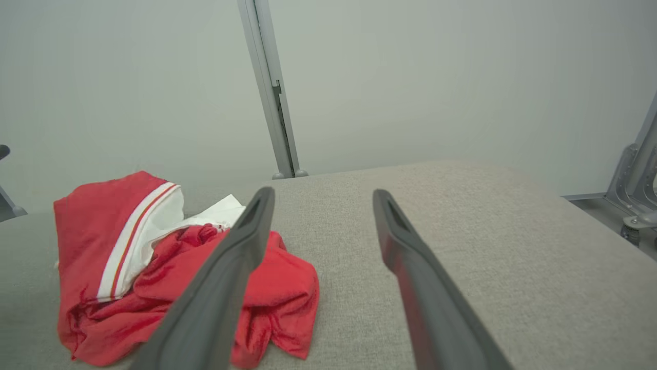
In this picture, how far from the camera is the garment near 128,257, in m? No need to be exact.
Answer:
0.22
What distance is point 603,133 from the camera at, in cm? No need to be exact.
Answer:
64
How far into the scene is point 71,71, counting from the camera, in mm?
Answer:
619
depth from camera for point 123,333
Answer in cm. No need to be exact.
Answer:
19
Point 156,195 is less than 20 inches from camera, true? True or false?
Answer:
true
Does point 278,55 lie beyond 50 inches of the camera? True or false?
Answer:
false
